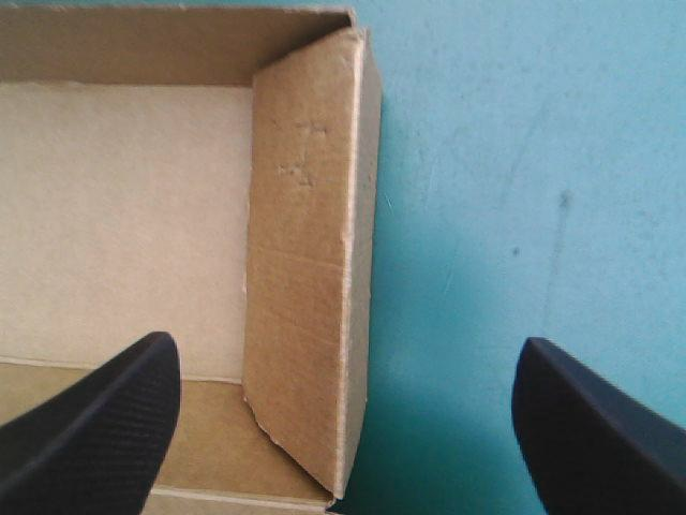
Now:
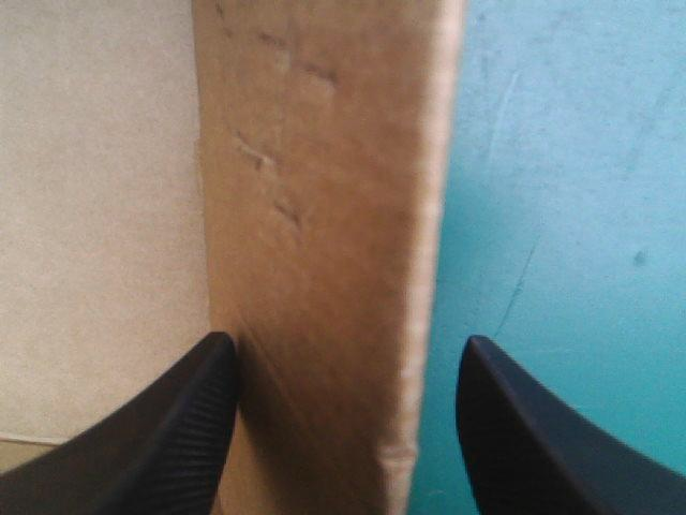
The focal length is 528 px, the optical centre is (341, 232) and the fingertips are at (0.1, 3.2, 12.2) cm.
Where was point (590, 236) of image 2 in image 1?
[486, 240]
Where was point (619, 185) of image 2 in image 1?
[498, 212]
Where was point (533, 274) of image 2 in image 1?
[458, 263]
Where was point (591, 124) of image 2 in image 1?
[478, 181]
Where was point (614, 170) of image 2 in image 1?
[494, 204]
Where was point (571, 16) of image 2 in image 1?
[462, 130]
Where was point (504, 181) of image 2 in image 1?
[436, 211]
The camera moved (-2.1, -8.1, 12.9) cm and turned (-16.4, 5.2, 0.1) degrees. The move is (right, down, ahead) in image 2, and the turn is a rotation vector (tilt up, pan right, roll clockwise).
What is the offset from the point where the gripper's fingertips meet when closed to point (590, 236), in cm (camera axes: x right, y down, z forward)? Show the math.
In image 1: (486, 240)
Lens distortion: small
Without the rotation = (486, 240) rotated by (16.4, -5.2, -0.1) degrees = (440, 86)
Shift in x = 440 − 590 = -150 px
Pixels from centre = 440 − 341 = 99 px
Depth = (focal length × move right − pixels from centre × move ahead) ÷ shift = (528 × (-2.1) − 99 × 12.9) ÷ (-150) = (-1108.8 − 1277.1) ÷ (-150) = -2385.9 ÷ (-150) = 15.9 cm
Right of the camera = (x − centre x) × depth ÷ focal length = (590 − 341) × 15.9 ÷ 528 = 7.5 cm
Down from the camera = (y − centre y) × depth ÷ focal length = (236 − 232) × 15.9 ÷ 528 = 0.1 cm
From the fingertips = (right, down, depth) − fingertips = (7.5, 0.1, 15.9) − (0.1, 3.2, 12.2) = (7.4, -3.1, 3.7) cm
Between the fingers? no
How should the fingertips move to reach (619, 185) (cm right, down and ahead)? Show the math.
In image 1: (498, 212)
Lens distortion: small
Without the rotation = (498, 212) rotated by (16.4, -5.2, -0.1) degrees = (454, 57)
Shift in x = 454 − 619 = -165 px
Pixels from centre = 454 − 341 = 113 px
Depth = (focal length × move right − pixels from centre × move ahead) ÷ shift = (528 × (-2.1) − 113 × 12.9) ÷ (-165) = (-1108.8 − 1457.7) ÷ (-165) = -2566.5 ÷ (-165) = 15.6 cm
Right of the camera = (x − centre x) × depth ÷ focal length = (619 − 341) × 15.6 ÷ 528 = 8.2 cm
Down from the camera = (y − centre y) × depth ÷ focal length = (185 − 232) × 15.6 ÷ 528 = -1.4 cm
From the fingertips = (right, down, depth) − fingertips = (8.2, -1.4, 15.6) − (0.1, 3.2, 12.2) = (8.1, -4.6, 3.4) cm
Between the fingers? no
